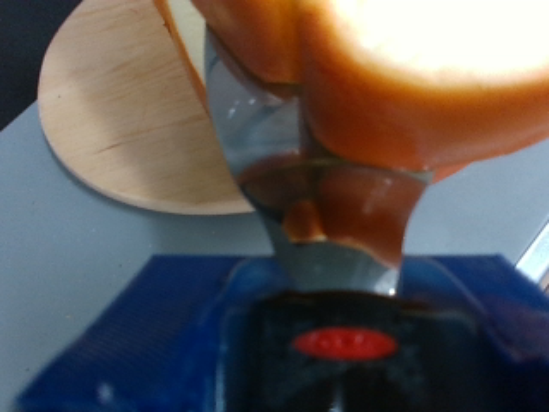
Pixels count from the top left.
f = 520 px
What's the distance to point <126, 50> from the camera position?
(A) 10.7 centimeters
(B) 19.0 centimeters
B
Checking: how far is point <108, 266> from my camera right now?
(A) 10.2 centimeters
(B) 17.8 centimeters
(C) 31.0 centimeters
B
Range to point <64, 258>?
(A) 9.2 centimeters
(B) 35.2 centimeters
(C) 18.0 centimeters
C
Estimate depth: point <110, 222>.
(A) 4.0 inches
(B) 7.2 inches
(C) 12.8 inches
B
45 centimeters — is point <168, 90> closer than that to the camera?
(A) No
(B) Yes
B
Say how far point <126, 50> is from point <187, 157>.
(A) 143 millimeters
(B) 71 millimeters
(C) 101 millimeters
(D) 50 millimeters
D
